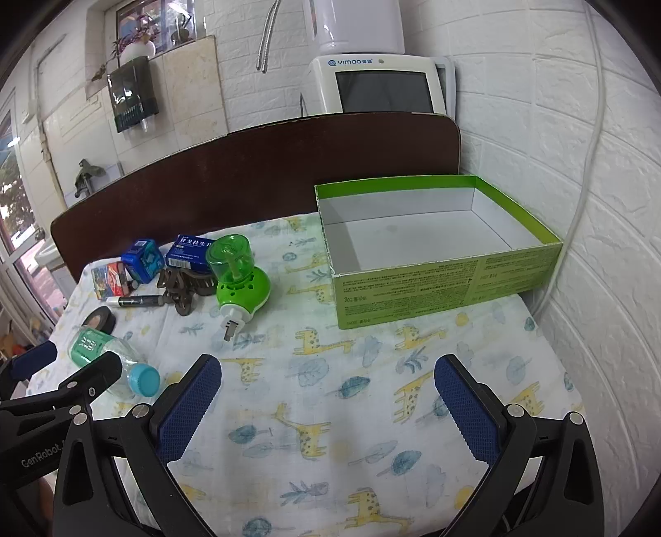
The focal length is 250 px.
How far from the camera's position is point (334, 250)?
332 millimetres

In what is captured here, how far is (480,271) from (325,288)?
164 mm

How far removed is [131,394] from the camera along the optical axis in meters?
0.19

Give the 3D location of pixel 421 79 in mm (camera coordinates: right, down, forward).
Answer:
(156, -341, 306)

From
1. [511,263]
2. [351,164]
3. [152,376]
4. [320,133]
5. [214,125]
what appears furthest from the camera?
[214,125]

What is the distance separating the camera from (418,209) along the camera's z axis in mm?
379

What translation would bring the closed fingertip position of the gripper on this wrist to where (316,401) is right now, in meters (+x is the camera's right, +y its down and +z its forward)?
(-0.011, 0.056, 0.055)

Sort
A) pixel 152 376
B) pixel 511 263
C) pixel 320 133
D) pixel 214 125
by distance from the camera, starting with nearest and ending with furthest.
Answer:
pixel 152 376, pixel 511 263, pixel 320 133, pixel 214 125

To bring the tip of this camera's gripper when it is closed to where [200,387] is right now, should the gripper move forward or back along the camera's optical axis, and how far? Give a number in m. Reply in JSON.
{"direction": "back", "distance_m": 0.045}

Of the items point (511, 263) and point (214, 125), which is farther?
point (214, 125)

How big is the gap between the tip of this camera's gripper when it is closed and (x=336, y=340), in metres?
0.10

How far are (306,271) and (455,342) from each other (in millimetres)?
187

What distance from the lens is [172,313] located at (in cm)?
27.4

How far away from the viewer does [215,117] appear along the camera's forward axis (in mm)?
651

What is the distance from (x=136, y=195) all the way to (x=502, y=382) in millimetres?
532

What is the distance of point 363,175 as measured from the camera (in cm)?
35.5

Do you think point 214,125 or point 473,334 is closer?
point 473,334

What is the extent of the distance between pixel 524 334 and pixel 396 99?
380 mm

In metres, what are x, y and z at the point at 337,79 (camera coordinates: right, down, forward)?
(0.014, -0.312, 0.300)

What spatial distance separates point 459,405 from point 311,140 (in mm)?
345

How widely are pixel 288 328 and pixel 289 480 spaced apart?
14.3 centimetres

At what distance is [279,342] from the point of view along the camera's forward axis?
23.2 cm

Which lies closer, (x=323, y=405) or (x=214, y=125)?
(x=323, y=405)

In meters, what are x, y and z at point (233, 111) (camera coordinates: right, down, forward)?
(-0.312, -0.561, 0.656)

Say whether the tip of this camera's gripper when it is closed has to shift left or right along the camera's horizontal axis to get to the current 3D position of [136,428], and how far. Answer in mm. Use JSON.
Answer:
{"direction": "left", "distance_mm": 59}

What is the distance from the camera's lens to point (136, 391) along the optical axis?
162 mm

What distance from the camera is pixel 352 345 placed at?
22.2 cm
